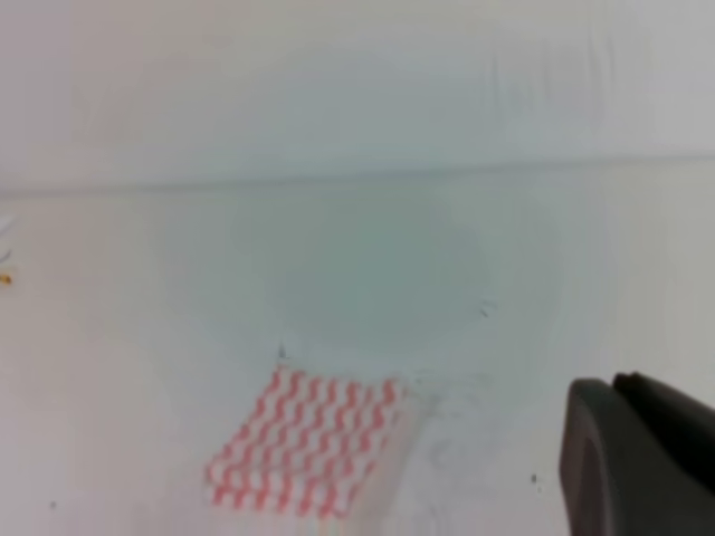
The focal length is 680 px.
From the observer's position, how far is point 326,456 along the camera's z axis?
408mm

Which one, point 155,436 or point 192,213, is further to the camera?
point 192,213

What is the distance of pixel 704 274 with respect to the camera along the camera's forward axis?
491 millimetres

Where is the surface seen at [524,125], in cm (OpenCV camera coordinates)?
(17.9, -16.2, 68.1)

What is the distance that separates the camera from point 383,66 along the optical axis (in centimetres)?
67.5

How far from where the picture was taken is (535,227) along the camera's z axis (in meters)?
0.598

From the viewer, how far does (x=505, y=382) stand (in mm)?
434

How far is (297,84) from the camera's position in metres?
0.709

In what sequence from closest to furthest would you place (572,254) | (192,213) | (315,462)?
(315,462) < (572,254) < (192,213)

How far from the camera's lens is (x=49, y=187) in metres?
0.875

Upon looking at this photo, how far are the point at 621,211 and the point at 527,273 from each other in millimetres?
120

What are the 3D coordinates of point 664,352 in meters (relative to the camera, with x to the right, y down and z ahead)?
(0.200, 0.040, 0.429)

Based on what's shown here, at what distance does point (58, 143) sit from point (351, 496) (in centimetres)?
64.7

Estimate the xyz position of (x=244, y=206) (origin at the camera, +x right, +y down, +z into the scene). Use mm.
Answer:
(-115, -93, 771)

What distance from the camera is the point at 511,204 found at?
0.643 meters

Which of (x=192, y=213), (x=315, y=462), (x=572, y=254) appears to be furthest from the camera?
(x=192, y=213)

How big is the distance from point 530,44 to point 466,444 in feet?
1.323

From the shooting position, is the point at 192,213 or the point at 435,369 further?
the point at 192,213

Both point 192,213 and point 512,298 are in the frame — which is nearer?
point 512,298

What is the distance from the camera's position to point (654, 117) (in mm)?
645

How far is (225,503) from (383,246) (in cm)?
30.1

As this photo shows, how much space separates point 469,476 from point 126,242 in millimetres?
516

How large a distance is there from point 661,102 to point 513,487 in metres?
0.438
